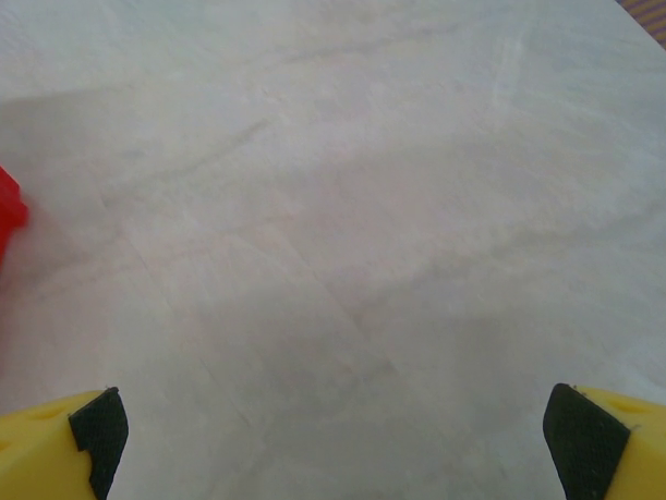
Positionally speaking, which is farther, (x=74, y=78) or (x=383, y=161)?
(x=74, y=78)

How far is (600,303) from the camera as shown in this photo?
168mm

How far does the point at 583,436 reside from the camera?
0.081 metres

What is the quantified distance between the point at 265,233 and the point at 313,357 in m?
0.063

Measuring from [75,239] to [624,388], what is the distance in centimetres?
23.5

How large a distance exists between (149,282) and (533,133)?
0.201 meters

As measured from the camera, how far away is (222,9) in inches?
12.10

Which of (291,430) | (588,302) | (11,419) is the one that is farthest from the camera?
(588,302)

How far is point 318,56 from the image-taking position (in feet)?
0.880

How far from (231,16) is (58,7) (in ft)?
0.466

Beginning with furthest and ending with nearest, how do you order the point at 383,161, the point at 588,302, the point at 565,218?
the point at 383,161 > the point at 565,218 > the point at 588,302

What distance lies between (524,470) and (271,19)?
300 millimetres

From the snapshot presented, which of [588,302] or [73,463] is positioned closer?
[73,463]

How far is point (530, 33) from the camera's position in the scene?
0.270 meters

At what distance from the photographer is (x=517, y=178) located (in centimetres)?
20.5

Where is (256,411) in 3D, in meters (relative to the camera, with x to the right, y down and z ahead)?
(-0.027, 0.058, 0.152)

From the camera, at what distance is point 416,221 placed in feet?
0.638

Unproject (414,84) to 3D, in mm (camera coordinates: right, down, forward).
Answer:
(47, -96, 248)

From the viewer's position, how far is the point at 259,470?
5.59 inches

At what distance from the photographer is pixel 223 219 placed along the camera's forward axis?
0.658 feet

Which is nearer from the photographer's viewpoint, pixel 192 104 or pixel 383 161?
pixel 383 161

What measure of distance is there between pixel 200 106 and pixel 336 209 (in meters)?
0.113

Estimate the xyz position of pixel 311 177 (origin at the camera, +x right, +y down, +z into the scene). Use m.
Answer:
(-0.011, -0.036, 0.213)
